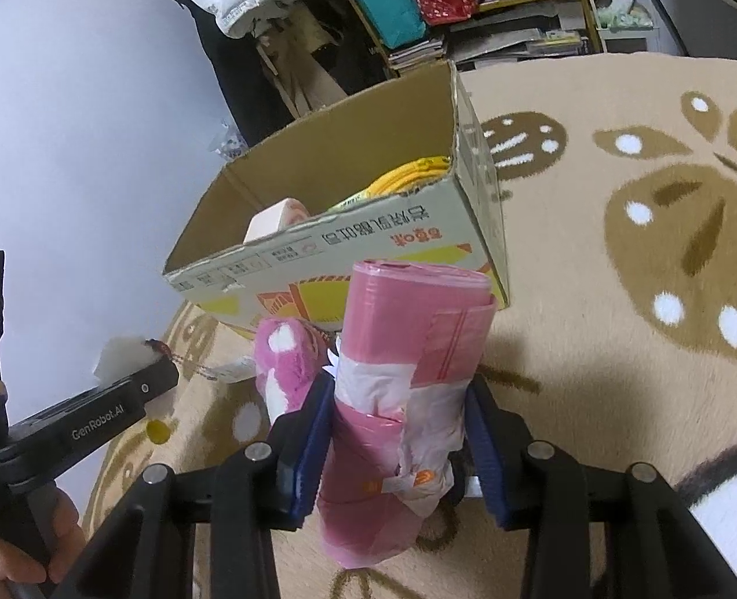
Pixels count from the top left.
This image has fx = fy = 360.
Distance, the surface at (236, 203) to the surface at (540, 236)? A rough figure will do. 29cm
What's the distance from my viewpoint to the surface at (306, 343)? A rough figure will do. 22cm
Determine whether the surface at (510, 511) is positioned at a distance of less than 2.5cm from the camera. No
